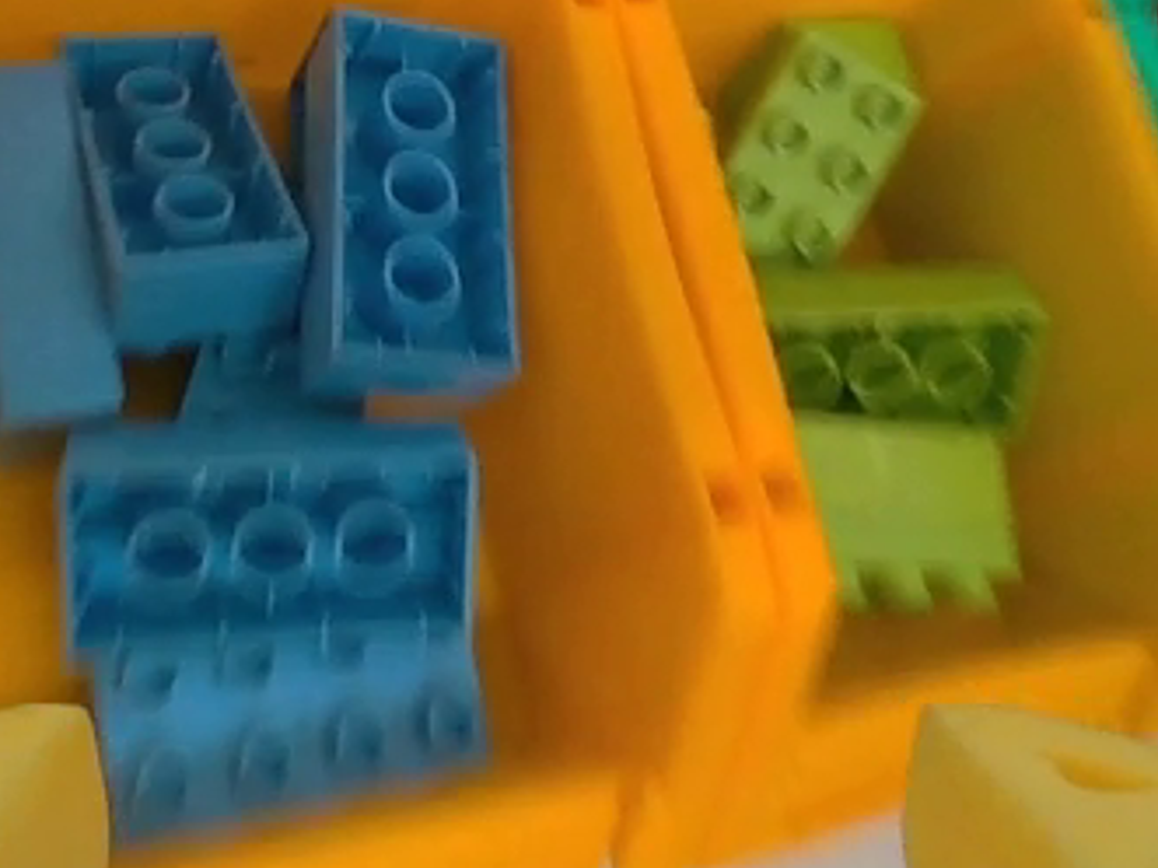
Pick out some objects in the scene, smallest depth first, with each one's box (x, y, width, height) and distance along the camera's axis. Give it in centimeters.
- blue toy brick: [59, 416, 417, 249], 21.5 cm
- blue toy brick: [91, 626, 395, 218], 21.9 cm
- blue toy brick: [63, 35, 245, 319], 22.3 cm
- blue toy brick: [301, 10, 217, 386], 23.1 cm
- blue toy brick: [178, 336, 182, 88], 23.6 cm
- green toy brick: [794, 413, 224, 199], 27.0 cm
- green toy brick: [759, 266, 287, 164], 28.3 cm
- green toy brick: [721, 21, 203, 245], 29.9 cm

